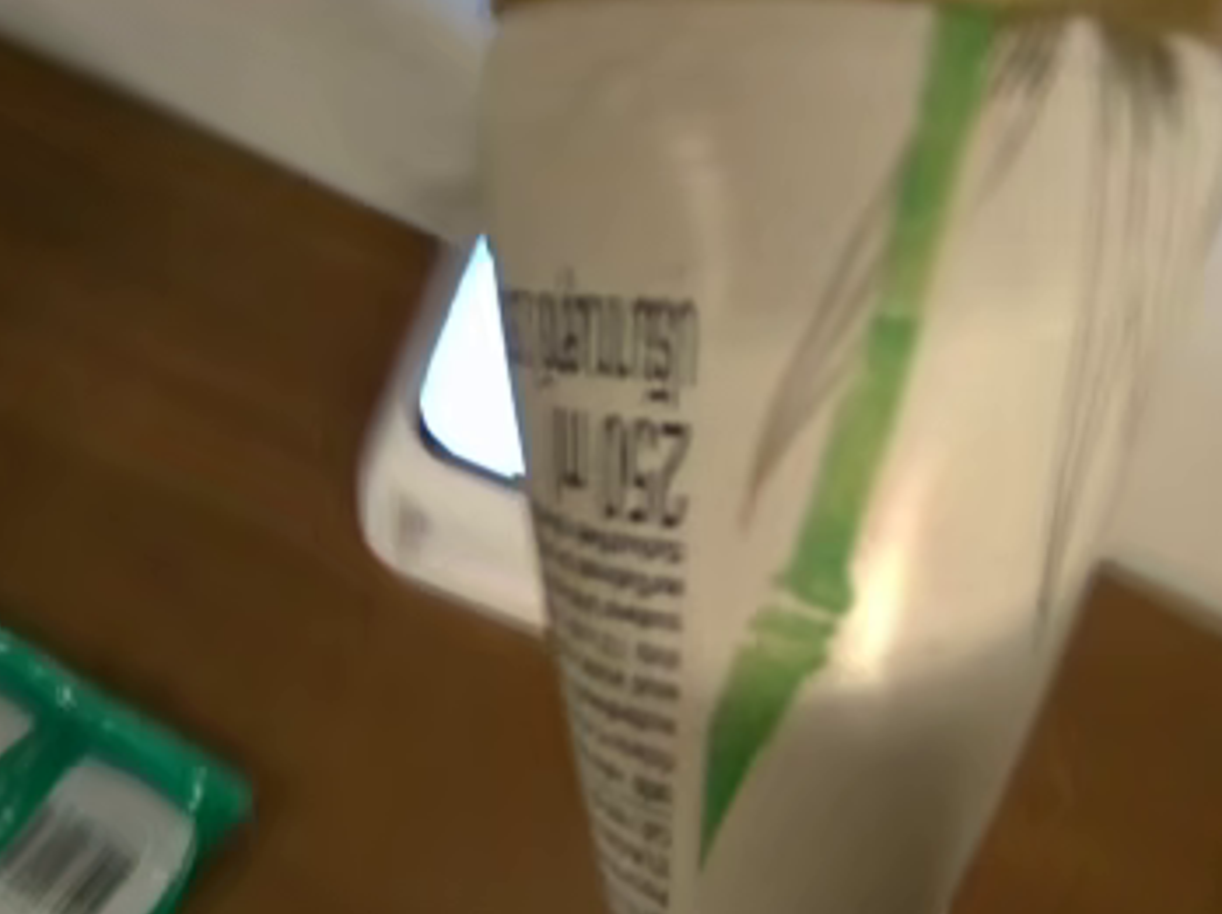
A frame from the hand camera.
the barcode seen at (x=68, y=863) width (real): 1.3 in
viewer distance to the barcode seen at (x=68, y=863): 14.4 in
